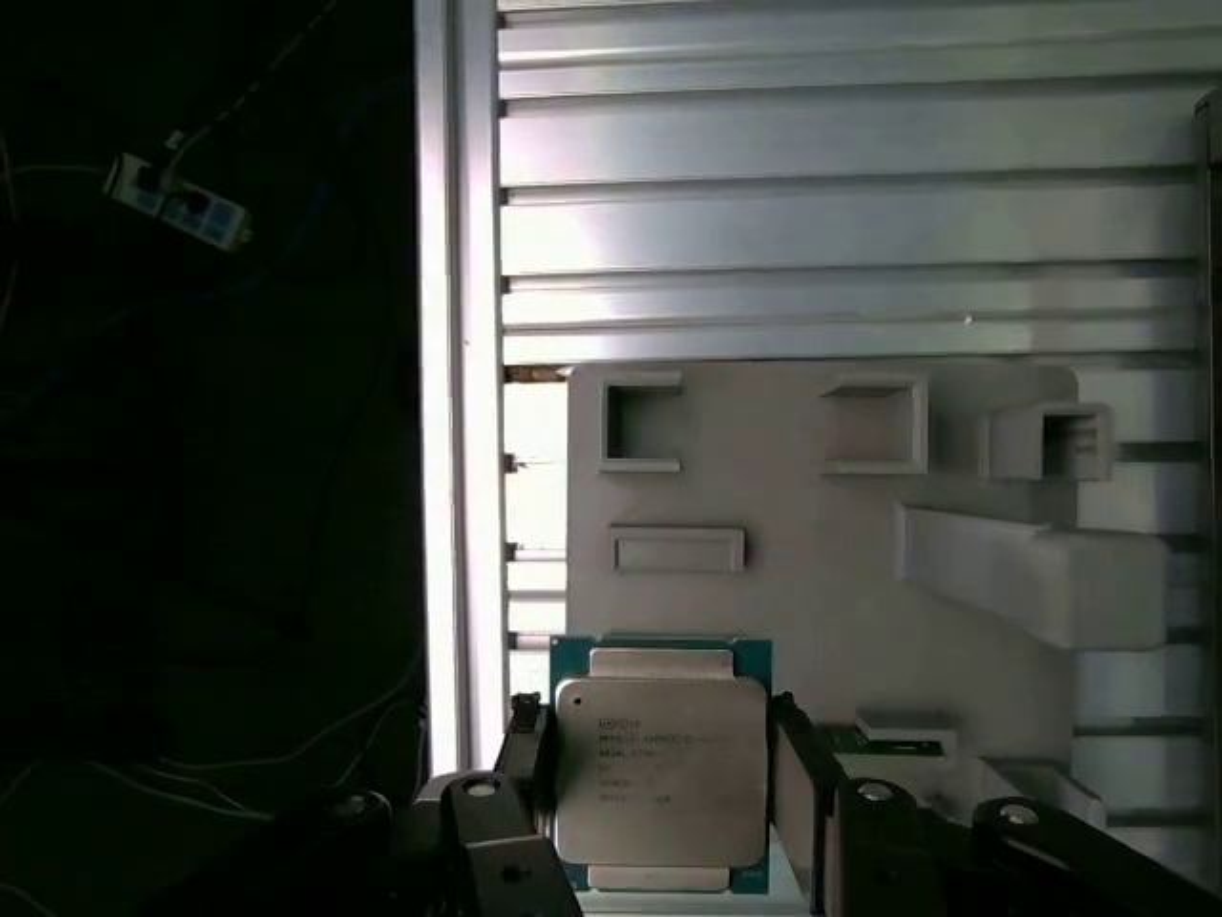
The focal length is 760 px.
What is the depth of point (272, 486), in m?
1.19
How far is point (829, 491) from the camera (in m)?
0.32
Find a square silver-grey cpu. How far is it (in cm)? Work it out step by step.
Location: (663, 734)
Opposite edges: (661, 650), (661, 866)
Size in the image = 866 - 650 = 216 px
Actual size ~ 4.2 cm
Depth = focal length * actual size / size in the image = 760 * 4.2 / 216 = 14.8 cm
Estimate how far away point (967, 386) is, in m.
0.32
